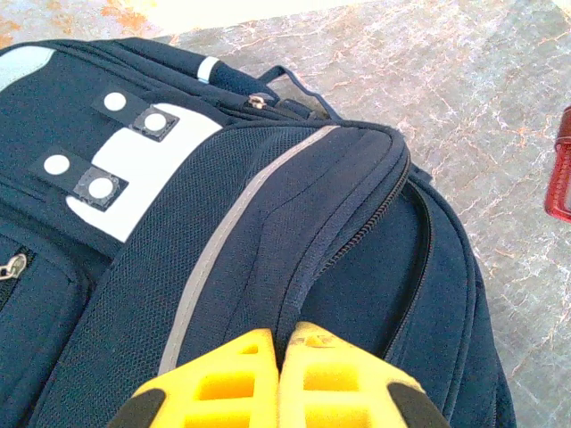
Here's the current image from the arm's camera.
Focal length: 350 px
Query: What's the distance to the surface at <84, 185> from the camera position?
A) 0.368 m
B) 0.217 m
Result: B)
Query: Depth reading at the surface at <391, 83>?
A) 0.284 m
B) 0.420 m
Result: B)
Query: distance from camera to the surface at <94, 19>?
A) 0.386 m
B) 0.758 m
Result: A)
